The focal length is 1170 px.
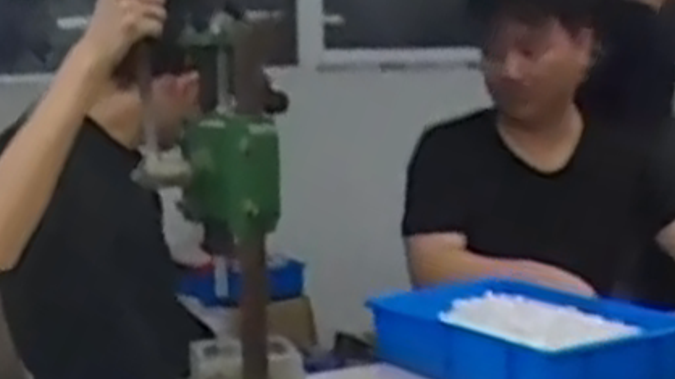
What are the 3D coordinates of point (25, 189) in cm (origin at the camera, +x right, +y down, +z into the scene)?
(-34.7, 0.0, 129.9)

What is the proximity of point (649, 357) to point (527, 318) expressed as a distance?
9.00 inches

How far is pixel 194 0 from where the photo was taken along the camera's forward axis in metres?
1.310

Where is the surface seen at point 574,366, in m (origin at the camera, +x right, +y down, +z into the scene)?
(0.282, 0.212, 1.395)

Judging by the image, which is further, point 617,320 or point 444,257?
point 444,257

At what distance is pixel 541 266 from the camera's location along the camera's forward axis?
1.702 metres

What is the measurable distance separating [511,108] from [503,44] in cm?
11.5

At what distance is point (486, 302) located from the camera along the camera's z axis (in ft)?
5.605

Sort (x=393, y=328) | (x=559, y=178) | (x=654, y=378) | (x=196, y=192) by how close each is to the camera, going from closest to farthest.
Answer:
1. (x=196, y=192)
2. (x=654, y=378)
3. (x=393, y=328)
4. (x=559, y=178)

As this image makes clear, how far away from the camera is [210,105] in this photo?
131.6 centimetres

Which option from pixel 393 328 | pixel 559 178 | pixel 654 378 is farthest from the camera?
pixel 559 178

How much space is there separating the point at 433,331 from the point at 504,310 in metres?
0.212

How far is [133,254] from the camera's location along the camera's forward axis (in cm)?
162.2

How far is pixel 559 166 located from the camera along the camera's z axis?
1871mm

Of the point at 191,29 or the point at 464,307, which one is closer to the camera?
the point at 191,29

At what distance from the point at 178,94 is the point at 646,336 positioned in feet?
2.283

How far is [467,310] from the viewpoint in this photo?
171.6cm

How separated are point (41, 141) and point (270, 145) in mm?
276

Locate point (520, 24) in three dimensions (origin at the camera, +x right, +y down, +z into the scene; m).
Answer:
(0.264, -0.237, 1.682)

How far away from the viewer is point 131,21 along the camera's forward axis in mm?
1295

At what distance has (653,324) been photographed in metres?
1.469

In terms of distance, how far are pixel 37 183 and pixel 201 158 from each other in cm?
19.4

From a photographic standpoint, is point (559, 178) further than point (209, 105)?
Yes
